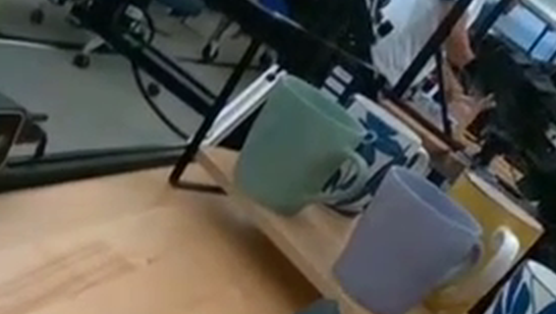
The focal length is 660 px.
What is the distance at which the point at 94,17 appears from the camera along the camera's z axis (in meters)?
0.924

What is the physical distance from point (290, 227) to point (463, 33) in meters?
1.789

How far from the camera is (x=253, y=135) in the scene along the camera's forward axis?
1.910 feet

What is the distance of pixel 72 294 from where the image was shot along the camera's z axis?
40.6 centimetres

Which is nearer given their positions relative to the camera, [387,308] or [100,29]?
[387,308]

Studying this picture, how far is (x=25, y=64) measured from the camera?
310.6cm

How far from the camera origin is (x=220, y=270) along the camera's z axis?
52.7cm

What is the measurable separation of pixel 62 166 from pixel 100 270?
0.122 m

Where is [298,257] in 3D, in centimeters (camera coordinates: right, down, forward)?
(1.8, 8.2, 53.3)

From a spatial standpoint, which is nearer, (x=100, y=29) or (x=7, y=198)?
(x=7, y=198)

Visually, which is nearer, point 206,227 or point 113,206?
point 113,206

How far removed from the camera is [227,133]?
30.51 inches

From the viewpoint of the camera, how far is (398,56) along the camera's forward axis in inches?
91.59

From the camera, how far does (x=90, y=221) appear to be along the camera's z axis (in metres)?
0.491

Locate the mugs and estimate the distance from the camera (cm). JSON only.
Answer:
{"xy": [410, 239], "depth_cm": 48.4}

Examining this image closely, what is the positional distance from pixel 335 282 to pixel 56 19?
351.2 centimetres

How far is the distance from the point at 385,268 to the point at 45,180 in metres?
0.258

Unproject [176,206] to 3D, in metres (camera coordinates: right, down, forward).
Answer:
(-0.084, 0.044, 0.583)
